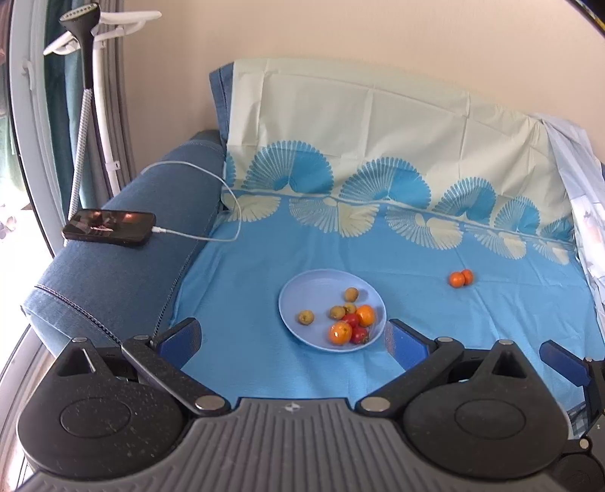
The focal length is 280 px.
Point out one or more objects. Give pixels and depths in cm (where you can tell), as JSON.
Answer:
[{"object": "phone", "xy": [109, 227], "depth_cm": 36.5}, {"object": "patterned sheet", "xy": [378, 151], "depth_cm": 73.1}, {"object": "garment steamer stand", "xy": [98, 94], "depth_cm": 56.1}, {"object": "pale blue plate", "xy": [303, 291], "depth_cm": 52.5}, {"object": "white cable", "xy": [158, 229]}]

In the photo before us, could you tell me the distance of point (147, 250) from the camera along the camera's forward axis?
1.272 feet

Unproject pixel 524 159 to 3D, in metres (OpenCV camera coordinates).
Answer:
(0.784, -0.322, 0.684)

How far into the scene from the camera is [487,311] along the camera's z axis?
51.2 cm

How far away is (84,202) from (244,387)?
801 millimetres

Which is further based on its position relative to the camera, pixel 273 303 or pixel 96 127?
pixel 96 127

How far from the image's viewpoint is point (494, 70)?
0.621 meters

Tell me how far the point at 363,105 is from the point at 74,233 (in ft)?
2.402

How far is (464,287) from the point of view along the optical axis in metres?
0.572

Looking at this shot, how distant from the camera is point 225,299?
50.2cm

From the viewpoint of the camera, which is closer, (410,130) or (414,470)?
(414,470)

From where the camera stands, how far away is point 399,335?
0.122 meters

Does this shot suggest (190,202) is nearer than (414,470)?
No

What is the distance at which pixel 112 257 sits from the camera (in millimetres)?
339

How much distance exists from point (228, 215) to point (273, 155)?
0.667 feet

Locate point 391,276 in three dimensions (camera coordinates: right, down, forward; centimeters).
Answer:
(21.1, 5.1, 59.1)

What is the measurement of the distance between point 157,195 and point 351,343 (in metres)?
0.442

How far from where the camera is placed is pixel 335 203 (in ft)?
2.527
